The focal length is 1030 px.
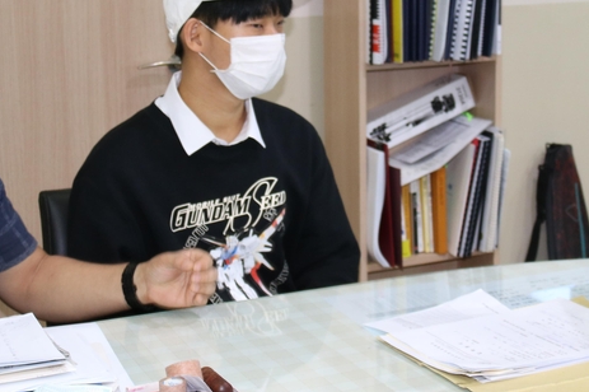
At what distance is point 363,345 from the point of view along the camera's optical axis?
4.84 feet

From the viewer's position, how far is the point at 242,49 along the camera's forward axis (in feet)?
6.56

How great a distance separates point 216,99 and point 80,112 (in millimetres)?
1026

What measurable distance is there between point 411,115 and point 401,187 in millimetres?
219

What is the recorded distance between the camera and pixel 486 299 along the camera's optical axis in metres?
1.65

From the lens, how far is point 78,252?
1885 mm

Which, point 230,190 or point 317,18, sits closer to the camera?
point 230,190

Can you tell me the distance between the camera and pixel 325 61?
3.10m

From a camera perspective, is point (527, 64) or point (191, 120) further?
point (527, 64)

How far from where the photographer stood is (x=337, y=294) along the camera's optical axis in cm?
171

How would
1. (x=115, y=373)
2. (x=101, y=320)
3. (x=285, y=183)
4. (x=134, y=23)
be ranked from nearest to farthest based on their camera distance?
1. (x=115, y=373)
2. (x=101, y=320)
3. (x=285, y=183)
4. (x=134, y=23)

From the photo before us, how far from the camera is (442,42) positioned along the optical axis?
2.93 m

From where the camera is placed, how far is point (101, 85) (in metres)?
2.93

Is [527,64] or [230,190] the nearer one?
[230,190]

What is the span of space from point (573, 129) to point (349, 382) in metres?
2.36

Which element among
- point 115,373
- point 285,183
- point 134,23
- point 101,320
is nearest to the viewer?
point 115,373

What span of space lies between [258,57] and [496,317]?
2.43 feet

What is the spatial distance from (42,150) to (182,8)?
3.37ft

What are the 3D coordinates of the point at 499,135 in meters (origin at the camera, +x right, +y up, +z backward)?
(0.61, 0.18, -3.02)

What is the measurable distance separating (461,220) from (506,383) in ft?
5.84

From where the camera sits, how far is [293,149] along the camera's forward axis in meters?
2.05

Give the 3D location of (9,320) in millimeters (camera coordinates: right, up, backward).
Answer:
(-403, -174, -1499)

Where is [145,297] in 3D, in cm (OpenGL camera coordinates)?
(-23, -15, -163)
